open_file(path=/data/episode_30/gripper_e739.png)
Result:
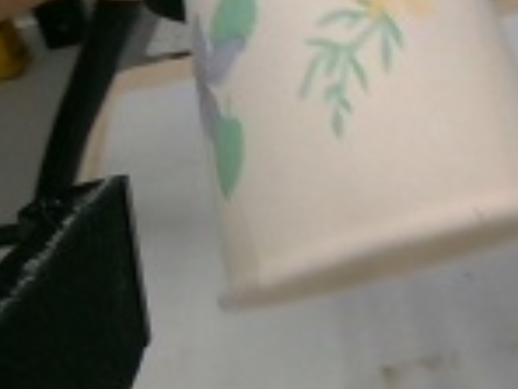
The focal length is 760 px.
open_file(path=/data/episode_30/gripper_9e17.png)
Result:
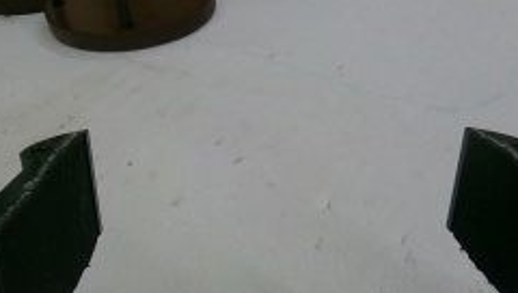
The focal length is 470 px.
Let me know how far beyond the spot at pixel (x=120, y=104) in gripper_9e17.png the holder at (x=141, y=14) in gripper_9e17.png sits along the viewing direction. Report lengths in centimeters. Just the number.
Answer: 5.7
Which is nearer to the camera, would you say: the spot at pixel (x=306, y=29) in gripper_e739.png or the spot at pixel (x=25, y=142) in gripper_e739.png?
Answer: spot at pixel (x=306, y=29) in gripper_e739.png
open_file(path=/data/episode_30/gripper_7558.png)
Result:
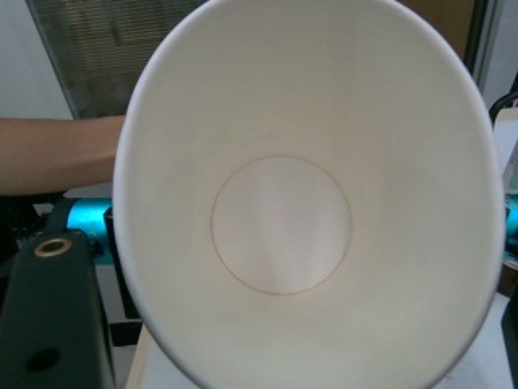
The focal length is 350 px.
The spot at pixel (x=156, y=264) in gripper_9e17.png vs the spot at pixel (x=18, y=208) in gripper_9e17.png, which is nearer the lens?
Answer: spot at pixel (x=18, y=208) in gripper_9e17.png
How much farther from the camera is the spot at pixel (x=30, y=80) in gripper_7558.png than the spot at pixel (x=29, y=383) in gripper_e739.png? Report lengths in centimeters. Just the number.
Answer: 191.8
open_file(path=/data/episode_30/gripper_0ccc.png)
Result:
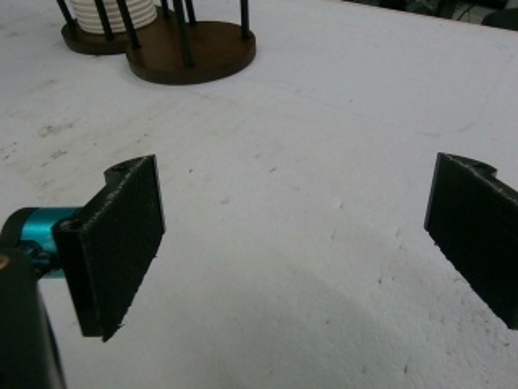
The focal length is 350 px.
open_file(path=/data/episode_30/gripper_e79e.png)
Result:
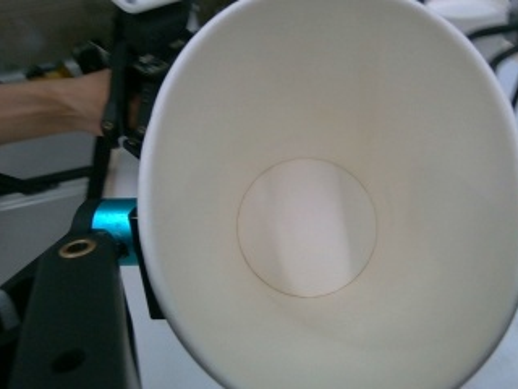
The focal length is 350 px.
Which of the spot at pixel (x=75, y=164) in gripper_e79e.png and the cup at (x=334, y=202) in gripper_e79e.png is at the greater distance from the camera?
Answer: spot at pixel (x=75, y=164) in gripper_e79e.png
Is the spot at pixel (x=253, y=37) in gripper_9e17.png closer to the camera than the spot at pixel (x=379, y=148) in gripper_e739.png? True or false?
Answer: false
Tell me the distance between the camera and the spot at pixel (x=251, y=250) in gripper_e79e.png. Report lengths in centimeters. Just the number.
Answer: 10.9
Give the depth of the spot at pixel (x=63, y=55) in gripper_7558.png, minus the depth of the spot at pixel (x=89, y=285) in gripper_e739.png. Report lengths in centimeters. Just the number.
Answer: 185.7
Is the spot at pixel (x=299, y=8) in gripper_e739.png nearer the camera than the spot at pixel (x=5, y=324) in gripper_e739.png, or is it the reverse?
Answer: spot at pixel (x=5, y=324) in gripper_e739.png
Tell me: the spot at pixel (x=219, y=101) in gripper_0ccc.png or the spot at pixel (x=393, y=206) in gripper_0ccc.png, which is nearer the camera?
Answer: spot at pixel (x=393, y=206) in gripper_0ccc.png
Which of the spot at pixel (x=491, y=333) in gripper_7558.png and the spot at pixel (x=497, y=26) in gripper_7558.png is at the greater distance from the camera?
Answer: spot at pixel (x=497, y=26) in gripper_7558.png
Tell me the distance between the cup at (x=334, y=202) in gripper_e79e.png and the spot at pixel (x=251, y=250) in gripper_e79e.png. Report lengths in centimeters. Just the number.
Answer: 3.1
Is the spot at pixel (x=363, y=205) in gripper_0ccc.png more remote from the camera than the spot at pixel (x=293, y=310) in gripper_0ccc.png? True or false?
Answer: true
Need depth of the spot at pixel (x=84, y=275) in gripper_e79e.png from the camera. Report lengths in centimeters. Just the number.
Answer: 6.4
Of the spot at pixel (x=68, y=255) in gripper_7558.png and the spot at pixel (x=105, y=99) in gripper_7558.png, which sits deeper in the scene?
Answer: spot at pixel (x=105, y=99) in gripper_7558.png
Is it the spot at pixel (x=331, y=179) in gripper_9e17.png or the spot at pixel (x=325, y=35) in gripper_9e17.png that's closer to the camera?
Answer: spot at pixel (x=331, y=179) in gripper_9e17.png
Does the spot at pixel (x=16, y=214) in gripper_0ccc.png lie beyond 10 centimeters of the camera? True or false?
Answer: false
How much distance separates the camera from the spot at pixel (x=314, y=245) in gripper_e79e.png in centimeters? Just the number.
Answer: 11.0
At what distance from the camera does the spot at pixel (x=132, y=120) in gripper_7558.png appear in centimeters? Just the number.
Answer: 6.9
